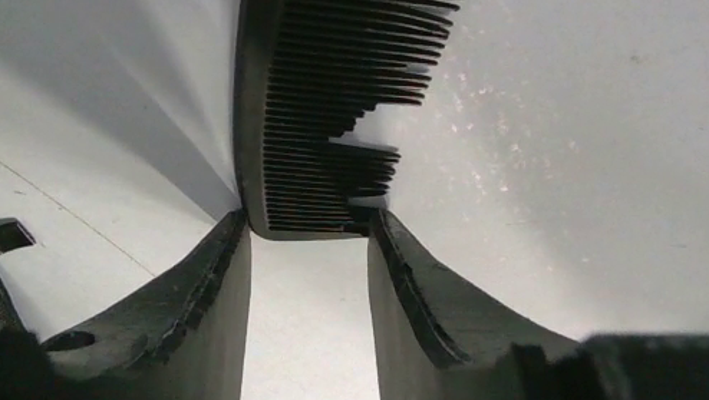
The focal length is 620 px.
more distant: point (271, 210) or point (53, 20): point (271, 210)
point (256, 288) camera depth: 6.9 inches
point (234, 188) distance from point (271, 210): 0.4 inches
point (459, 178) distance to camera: 5.6 inches
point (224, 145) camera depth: 5.1 inches
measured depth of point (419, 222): 6.0 inches
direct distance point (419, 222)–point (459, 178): 0.7 inches
